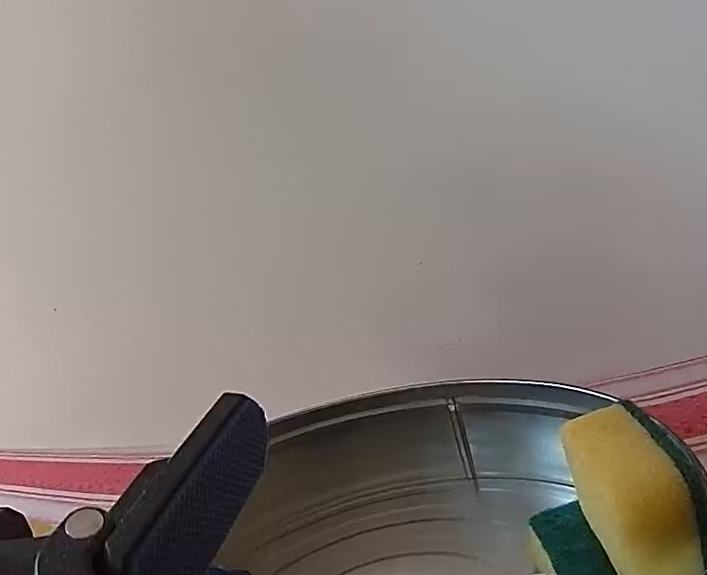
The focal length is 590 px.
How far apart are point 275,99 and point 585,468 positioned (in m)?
0.305

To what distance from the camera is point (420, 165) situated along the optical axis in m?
0.364

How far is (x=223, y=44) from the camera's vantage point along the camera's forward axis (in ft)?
1.217

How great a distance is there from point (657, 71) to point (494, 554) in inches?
11.75

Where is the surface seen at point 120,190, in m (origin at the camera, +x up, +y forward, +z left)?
(0.067, 0.416, 0.178)

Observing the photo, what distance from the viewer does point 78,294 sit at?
1.470 ft

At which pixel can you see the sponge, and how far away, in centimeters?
(633, 499), 13.1 centimeters

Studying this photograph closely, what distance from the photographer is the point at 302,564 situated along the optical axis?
27.8cm

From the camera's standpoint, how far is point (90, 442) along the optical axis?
0.488m

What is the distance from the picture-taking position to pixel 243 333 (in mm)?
422

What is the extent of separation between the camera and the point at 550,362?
38.1 cm

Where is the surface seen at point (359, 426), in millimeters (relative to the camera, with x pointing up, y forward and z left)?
(-73, 308, -1)

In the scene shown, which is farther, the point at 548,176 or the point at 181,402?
the point at 181,402

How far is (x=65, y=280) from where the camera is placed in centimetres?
44.8

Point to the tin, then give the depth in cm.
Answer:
(404, 399), 30.4 cm

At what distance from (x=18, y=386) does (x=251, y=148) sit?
1.102 feet

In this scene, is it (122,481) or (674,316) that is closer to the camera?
(674,316)

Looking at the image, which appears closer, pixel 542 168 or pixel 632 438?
pixel 632 438

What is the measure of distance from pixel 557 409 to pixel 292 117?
0.798ft
